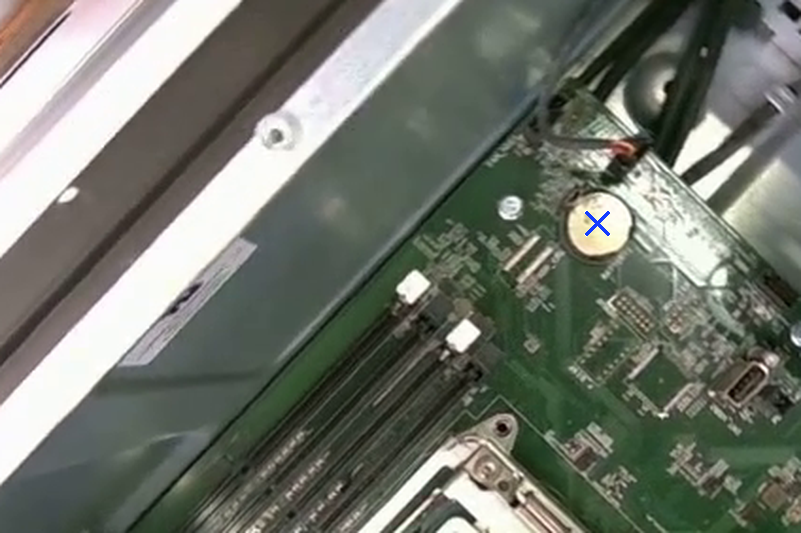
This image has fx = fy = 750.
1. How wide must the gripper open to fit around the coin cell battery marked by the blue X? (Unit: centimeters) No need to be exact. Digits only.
2
